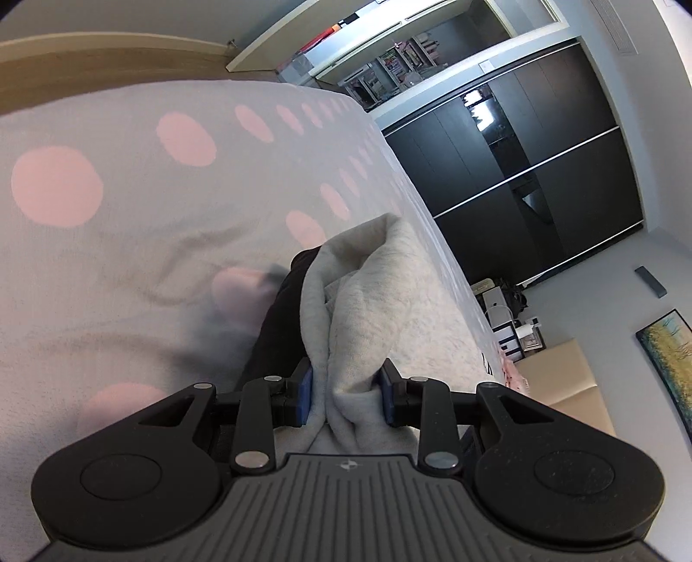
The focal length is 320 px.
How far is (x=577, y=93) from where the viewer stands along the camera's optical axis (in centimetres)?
156.5

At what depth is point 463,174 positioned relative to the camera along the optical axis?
6.901ft

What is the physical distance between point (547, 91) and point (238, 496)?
8.425ft

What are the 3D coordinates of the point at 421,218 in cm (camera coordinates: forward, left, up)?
(109.1, -25.6, 25.2)

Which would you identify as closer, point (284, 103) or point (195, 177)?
point (195, 177)

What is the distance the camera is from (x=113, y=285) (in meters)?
0.155

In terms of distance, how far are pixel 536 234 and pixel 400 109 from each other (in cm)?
139.1

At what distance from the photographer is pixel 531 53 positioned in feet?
4.916

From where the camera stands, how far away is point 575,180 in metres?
1.906

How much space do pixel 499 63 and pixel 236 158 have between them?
2166 mm

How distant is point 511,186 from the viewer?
2062mm

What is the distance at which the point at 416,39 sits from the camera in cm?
300.8

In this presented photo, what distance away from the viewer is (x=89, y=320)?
13.4 cm

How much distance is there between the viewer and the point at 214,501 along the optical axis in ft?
0.156

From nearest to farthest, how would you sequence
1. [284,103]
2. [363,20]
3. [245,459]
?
[245,459] → [284,103] → [363,20]

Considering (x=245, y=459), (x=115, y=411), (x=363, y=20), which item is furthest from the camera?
(x=363, y=20)

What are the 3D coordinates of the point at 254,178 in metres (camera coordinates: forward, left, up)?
(0.327, 0.102, 0.121)

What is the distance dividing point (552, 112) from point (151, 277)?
2530 mm

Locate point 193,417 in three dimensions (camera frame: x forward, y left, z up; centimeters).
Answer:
(7.3, 4.0, -3.3)

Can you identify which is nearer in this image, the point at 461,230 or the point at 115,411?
the point at 115,411

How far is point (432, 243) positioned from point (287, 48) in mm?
1586

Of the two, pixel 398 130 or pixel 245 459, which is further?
pixel 398 130

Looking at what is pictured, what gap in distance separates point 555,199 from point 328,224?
91.77 inches
